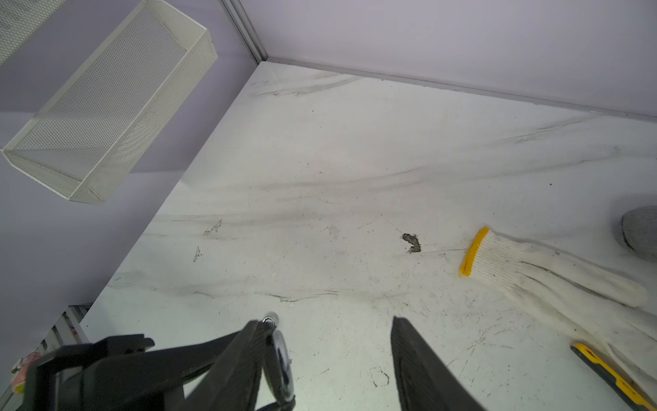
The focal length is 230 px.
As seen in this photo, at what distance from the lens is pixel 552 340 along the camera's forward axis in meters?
0.257

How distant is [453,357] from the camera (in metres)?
0.277

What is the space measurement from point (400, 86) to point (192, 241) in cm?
50.5

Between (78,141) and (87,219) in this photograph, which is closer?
(78,141)

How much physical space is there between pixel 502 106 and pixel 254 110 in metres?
0.501

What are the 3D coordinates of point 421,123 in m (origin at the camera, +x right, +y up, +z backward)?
(0.171, 0.125, -0.408)

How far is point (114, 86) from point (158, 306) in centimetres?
37.9

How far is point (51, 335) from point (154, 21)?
63.7 centimetres

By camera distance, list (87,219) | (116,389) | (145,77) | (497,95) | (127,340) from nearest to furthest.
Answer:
(116,389)
(127,340)
(497,95)
(145,77)
(87,219)

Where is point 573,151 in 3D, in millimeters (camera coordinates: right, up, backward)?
(346, 62, -320)

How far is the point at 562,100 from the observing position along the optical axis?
1.181 ft

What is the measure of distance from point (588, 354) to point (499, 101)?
33.3 cm

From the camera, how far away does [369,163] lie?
0.410 metres

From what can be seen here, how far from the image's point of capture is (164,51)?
1.458ft

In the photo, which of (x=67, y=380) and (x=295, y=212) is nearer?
(x=67, y=380)

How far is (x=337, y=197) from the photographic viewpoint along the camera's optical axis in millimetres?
404

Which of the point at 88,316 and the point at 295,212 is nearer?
the point at 295,212

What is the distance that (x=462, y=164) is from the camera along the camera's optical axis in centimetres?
36.0

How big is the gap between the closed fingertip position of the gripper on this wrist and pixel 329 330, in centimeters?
26.5

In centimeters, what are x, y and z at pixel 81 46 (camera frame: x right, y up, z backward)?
(-40.0, 23.4, -37.7)

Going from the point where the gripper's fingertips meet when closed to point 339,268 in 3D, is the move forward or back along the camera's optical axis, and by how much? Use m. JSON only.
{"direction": "forward", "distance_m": 0.263}

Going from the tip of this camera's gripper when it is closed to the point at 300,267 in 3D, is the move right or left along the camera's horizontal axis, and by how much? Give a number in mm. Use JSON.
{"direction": "left", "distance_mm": 38}

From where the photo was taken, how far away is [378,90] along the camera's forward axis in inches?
18.39

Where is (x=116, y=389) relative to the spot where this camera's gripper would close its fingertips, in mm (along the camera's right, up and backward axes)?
(-91, -28, -7)

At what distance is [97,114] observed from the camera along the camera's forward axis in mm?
403

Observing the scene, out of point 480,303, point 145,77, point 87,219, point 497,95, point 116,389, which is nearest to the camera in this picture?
point 116,389

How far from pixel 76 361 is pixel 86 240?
529 millimetres
